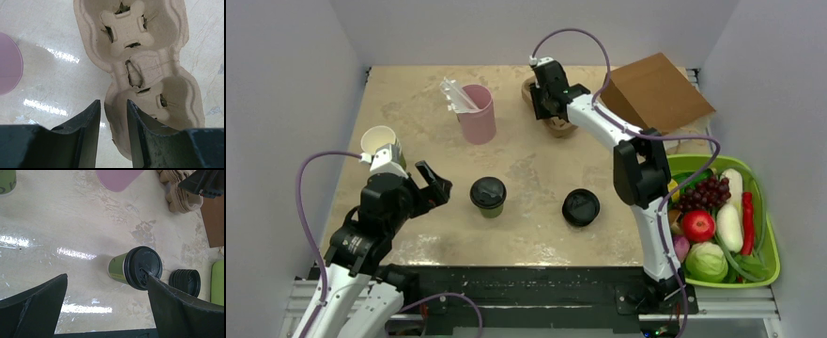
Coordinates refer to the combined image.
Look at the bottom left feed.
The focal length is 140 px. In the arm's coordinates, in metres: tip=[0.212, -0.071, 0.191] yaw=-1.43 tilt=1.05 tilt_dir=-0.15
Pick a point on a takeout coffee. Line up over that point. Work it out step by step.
Takeout coffee: at (117, 270)
Where the gripper would land: (73, 275)
Offset right in the image ~ 0.078 m
Offset up in the image ~ 0.012 m
Image right, in the arm's axes = (cos(yaw), sin(yaw)) = (cos(-1.43), sin(-1.43)) = (0.140, -0.990)
Image up, in the arm's axes = (-sin(yaw), cos(yaw)) = (0.990, 0.140)
Move = offset right * image right + offset up * image up = 0.078 * (0.140, -0.990) + 0.012 * (0.990, 0.140) = (0.023, -0.076) m
Goal = tip + move = (0.212, -0.071) + (0.023, -0.076) = (0.235, -0.147) m
Distance to move = sqrt(0.023**2 + (-0.076)**2) = 0.079 m
Lined up before the move (within 0.02 m)? 0.079 >= 0.02, so no
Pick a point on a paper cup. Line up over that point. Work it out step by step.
Paper cup: at (7, 182)
Where the gripper would land: (73, 275)
Offset right in the image ~ -0.126 m
Offset up in the image ~ 0.156 m
Image right, in the arm's axes = (cos(yaw), sin(yaw)) = (cos(-1.43), sin(-1.43)) = (0.140, -0.990)
Image up, in the arm's axes = (-sin(yaw), cos(yaw)) = (0.990, 0.140)
Move = offset right * image right + offset up * image up = -0.126 * (0.140, -0.990) + 0.156 * (0.990, 0.140) = (0.137, 0.147) m
Goal = tip + move = (0.212, -0.071) + (0.137, 0.147) = (0.349, 0.076) m
Distance to move = sqrt(0.137**2 + 0.147**2) = 0.201 m
Lined up before the move (within 0.02 m)? 0.201 >= 0.02, so no
